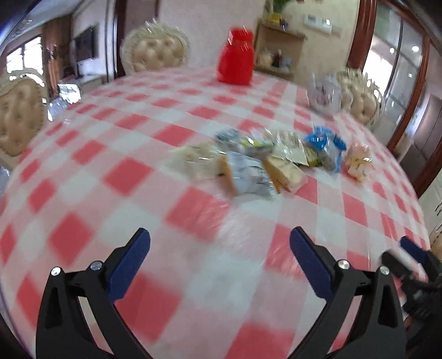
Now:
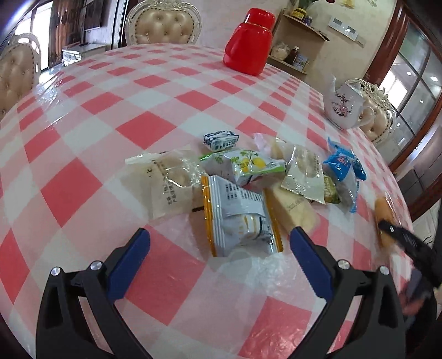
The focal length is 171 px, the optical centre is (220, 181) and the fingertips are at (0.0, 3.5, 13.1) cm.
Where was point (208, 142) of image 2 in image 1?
[220, 137]
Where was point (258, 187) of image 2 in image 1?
[257, 158]
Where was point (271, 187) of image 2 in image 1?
[266, 157]
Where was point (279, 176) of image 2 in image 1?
[270, 150]
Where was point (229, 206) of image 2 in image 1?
[240, 164]
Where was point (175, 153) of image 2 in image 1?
[201, 143]
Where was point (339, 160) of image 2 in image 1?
[317, 136]
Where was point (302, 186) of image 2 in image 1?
[288, 154]
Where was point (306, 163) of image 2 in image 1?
[288, 139]
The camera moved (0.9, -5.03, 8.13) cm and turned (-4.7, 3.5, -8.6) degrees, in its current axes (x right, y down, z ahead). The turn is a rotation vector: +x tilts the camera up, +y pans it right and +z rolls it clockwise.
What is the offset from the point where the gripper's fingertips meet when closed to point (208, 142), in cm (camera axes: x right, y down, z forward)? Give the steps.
Same point in image 1: (220, 137)
Lens distortion: small
Corrected for the turn = (220, 137) rotated by (4.7, -3.5, 8.6) degrees = (217, 121)
Disparity in y = 121 - 142 = -21 px
Pixels from centre = 121 - 181 = -60 px
Depth = (focal length × move down - pixels from centre × move ahead) / disparity = (171 × (-5.03) - (-60) × 8.13) / (-21) = (-860.13 - (-487.8)) / (-21) = -372.33 / (-21) = 17.7 cm
Right of the camera = (x - centre x) × depth / focal length = (208 - 220) × 17.7 / 171 = -1.2 cm
Down from the camera = (y - centre y) × depth / focal length = (142 - 181) × 17.7 / 171 = -4.0 cm
From the fingertips = (right, down, depth) - fingertips = (-1.2, -4.0, 17.7) - (0.0, 3.5, 13.1) = (-1.2, -7.5, 4.6) cm
If I closed now, would that point be between the fingertips? no
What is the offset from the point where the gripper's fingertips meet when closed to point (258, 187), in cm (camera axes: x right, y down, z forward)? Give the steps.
Same point in image 1: (257, 158)
Lens distortion: small
Corrected for the turn = (257, 158) rotated by (4.7, -3.5, 8.6) degrees = (251, 149)
Disparity in y = 149 - 187 = -38 px
Pixels from centre = 149 - 181 = -32 px
Depth = (focal length × move down - pixels from centre × move ahead) / disparity = (171 × (-5.03) - (-32) × 8.13) / (-38) = (-860.13 - (-260.16)) / (-38) = -599.97 / (-38) = 15.8 cm
Right of the camera = (x - centre x) × depth / focal length = (258 - 220) × 15.8 / 171 = 3.5 cm
Down from the camera = (y - centre y) × depth / focal length = (187 - 181) × 15.8 / 171 = 0.6 cm
From the fingertips = (right, down, depth) - fingertips = (3.5, 0.6, 15.8) - (0.0, 3.5, 13.1) = (3.5, -2.9, 2.7) cm
If I closed now, would that point be between the fingertips? no
